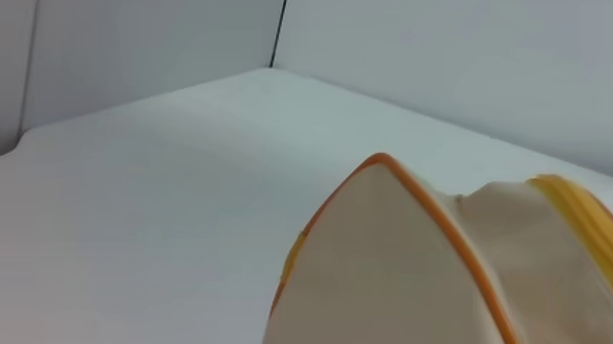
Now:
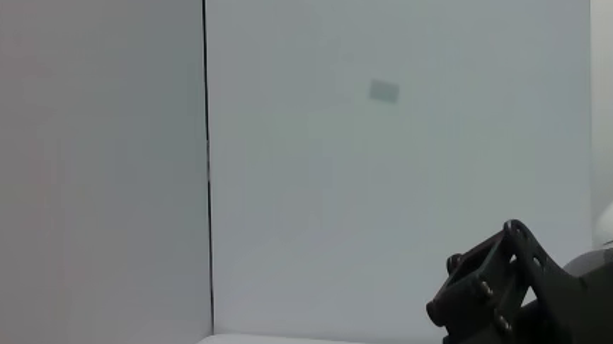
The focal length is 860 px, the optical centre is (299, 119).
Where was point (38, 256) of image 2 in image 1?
out of view
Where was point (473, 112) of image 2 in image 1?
out of view
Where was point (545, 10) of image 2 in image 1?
out of view
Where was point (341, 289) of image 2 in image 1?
[407, 56]
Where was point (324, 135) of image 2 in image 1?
out of view
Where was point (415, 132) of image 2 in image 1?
out of view
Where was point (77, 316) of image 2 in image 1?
out of view
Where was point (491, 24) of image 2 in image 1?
out of view
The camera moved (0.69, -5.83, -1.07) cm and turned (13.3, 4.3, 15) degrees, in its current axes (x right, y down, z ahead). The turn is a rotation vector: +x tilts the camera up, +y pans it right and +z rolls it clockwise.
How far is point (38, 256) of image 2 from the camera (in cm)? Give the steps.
Match in image 1: out of view, so can't triangulate
Estimated depth ≈ 66.8 cm
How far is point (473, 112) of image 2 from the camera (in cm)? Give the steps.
Match in image 1: out of view, so can't triangulate
Estimated depth ≈ 88.1 cm
